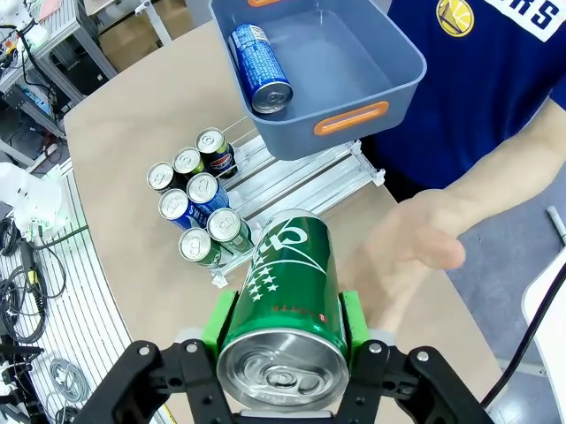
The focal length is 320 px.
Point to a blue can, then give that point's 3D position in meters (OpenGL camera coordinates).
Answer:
[257,67], at (-0.028, 0.173, -0.334)

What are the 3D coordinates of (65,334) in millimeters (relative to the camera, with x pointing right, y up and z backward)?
(-620, -330, -721)

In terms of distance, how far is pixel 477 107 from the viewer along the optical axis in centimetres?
39.1

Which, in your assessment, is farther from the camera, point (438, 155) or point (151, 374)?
point (438, 155)

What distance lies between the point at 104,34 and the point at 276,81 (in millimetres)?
1961

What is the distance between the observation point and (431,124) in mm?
493

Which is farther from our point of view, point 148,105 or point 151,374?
point 148,105

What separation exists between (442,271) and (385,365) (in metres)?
0.532

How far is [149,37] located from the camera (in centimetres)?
160.4

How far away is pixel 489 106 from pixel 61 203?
1094 millimetres

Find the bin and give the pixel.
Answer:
(392, 79)

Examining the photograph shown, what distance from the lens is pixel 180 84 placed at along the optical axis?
2.412 feet

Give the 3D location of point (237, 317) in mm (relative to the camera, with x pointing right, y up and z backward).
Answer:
(-16, -36, -111)

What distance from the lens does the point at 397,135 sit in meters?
0.577

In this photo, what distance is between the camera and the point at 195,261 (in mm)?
461

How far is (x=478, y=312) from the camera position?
1.357 m

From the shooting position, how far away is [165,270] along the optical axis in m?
0.604

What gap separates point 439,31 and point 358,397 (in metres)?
0.480

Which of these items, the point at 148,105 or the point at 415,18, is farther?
the point at 148,105
